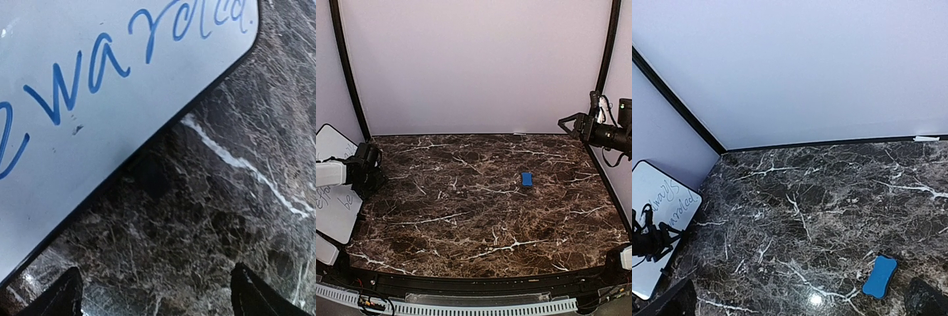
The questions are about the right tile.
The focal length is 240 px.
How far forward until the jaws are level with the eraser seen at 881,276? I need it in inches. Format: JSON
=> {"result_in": 7.3}
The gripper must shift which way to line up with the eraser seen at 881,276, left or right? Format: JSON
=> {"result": "right"}
